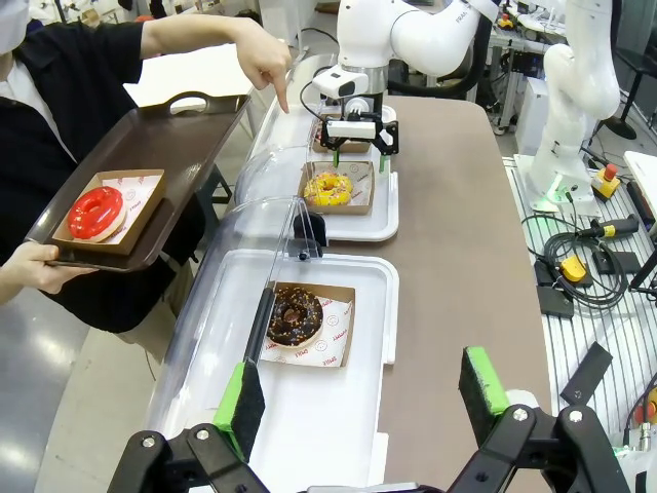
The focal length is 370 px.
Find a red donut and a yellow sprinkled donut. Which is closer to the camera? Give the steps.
Red donut: at (97, 215), depth ~ 39.5 cm
Yellow sprinkled donut: at (330, 189), depth ~ 70.7 cm
Comparison: 39.5 < 70.7
Closer to the camera: red donut
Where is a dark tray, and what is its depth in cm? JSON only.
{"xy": [181, 143], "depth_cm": 52.1}
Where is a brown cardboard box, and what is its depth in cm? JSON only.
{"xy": [63, 238], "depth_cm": 38.9}
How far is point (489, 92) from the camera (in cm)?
235.7
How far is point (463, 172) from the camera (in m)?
0.757
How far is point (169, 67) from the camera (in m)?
1.315
